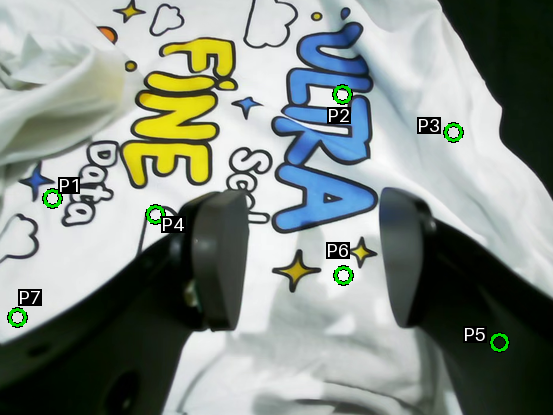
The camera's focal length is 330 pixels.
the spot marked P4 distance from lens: 24.5 centimeters
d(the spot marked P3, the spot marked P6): 13.6 centimeters
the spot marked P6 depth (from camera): 21.9 centimeters
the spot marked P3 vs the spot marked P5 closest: The spot marked P5
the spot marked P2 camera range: 26.7 centimeters
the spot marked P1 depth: 25.5 centimeters
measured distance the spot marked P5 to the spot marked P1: 28.6 centimeters
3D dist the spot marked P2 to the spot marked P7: 28.1 centimeters
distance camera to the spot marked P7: 22.8 centimeters
